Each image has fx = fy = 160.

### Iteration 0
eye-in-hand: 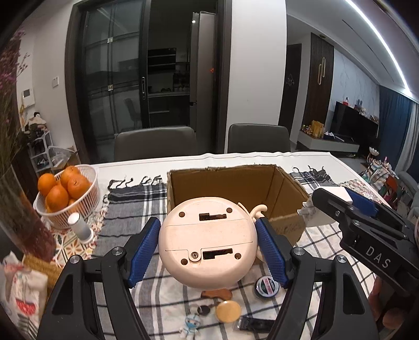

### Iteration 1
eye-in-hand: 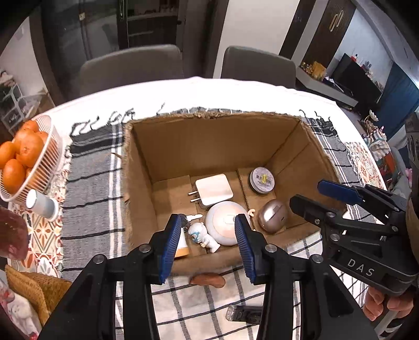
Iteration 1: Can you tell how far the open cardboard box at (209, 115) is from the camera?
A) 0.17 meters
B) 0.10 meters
A) 0.17 meters
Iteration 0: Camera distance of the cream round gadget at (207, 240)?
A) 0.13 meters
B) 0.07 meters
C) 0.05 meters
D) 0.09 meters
D) 0.09 meters

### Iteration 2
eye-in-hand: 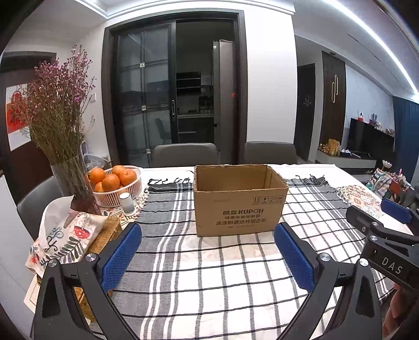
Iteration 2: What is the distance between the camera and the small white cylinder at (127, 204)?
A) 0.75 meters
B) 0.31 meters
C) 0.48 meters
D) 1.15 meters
C) 0.48 meters
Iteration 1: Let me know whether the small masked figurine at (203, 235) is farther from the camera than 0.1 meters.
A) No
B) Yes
B) Yes
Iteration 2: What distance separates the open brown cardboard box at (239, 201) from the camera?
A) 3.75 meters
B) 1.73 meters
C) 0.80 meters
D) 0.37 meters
D) 0.37 meters
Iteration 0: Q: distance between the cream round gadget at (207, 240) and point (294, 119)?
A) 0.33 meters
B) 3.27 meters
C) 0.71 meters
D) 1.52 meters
B) 3.27 meters
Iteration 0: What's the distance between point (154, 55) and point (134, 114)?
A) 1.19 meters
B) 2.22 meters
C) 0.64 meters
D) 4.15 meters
B) 2.22 meters
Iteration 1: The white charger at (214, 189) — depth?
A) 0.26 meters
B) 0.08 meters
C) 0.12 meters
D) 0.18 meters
A) 0.26 meters
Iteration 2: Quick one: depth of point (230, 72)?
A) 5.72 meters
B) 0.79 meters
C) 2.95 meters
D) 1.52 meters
D) 1.52 meters
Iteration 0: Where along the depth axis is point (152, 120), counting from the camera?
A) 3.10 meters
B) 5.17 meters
A) 3.10 meters
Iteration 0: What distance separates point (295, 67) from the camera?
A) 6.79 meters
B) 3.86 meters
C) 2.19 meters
C) 2.19 meters
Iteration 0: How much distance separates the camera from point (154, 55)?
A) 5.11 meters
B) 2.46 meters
B) 2.46 meters
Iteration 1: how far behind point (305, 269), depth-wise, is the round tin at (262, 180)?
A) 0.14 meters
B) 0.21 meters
B) 0.21 meters
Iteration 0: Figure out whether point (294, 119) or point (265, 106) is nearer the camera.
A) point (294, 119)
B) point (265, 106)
B) point (265, 106)
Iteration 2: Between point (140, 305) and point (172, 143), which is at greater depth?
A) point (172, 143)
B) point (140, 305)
A) point (172, 143)
